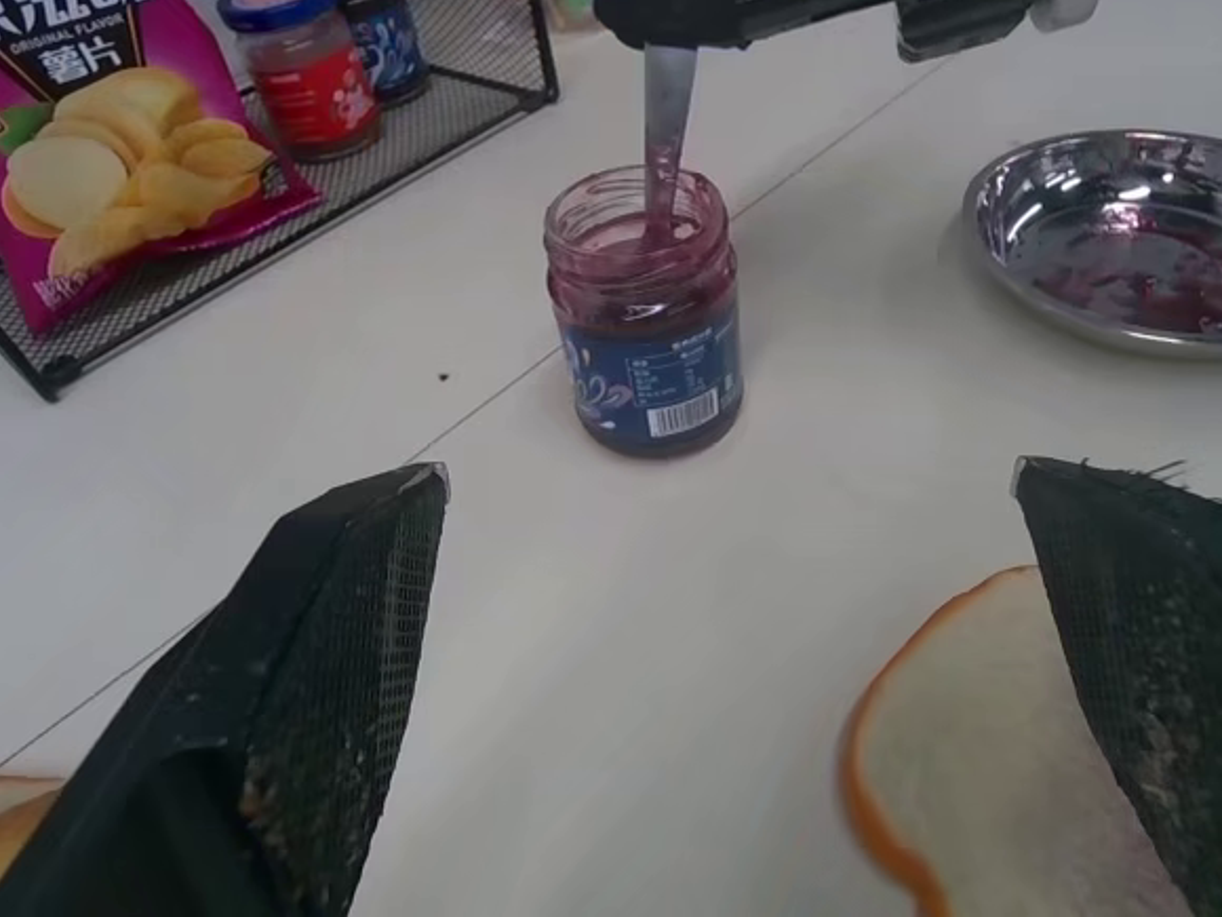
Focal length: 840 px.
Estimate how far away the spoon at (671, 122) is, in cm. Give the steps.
Real span ≈ 4.2 cm
Endpoints: (671, 47), (671, 203)
Apparent span = 203 − 47 = 156 px
Distance from the camera = focal length × real span ÷ apparent span = 840 × 4.2 ÷ 156 = 22.6 cm
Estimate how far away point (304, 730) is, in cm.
6.3
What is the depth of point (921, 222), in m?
0.36
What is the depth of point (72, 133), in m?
0.32
